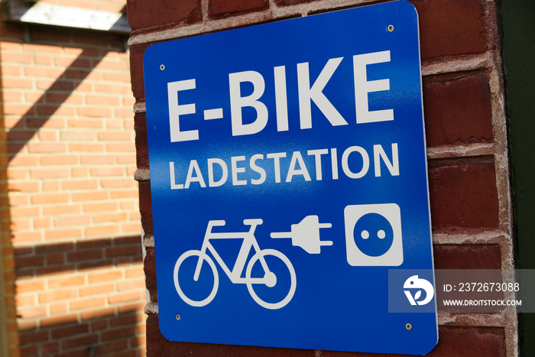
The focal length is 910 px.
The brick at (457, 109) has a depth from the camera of 88.6 centimeters.
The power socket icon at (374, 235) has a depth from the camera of 90.7 centimeters.
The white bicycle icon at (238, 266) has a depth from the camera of 97.2 centimeters.
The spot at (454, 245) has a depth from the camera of 88.5 centimeters.
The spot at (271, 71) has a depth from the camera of 95.8 centimeters.
